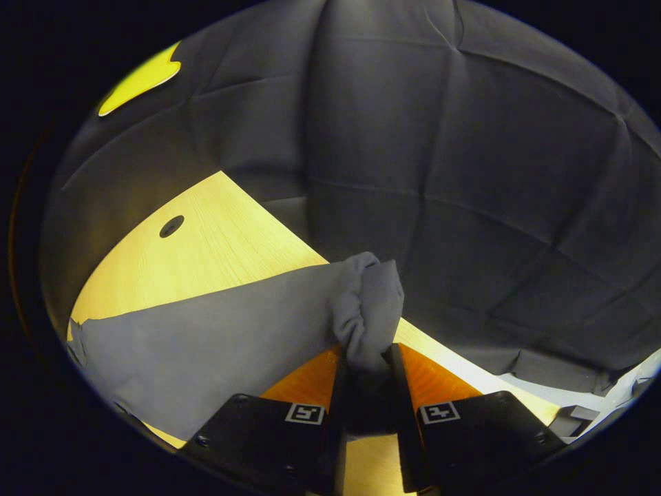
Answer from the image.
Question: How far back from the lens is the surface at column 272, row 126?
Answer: 41.5 centimeters

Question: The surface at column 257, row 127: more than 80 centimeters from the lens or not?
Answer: no

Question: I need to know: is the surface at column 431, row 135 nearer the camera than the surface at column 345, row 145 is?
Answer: yes

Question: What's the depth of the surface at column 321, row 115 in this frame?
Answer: 39.0 centimeters

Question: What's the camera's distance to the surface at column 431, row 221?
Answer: 43.9 centimeters

